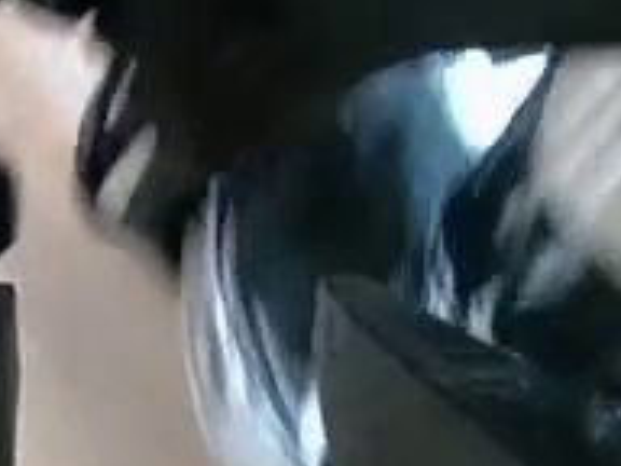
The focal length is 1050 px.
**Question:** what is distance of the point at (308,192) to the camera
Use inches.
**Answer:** 6.5

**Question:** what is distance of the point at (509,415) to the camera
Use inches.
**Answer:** 3.1

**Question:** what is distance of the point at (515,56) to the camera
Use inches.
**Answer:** 3.6

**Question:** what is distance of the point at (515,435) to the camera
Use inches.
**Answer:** 3.0

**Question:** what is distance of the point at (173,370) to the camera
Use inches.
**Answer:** 8.1

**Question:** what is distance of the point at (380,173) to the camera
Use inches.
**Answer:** 6.5

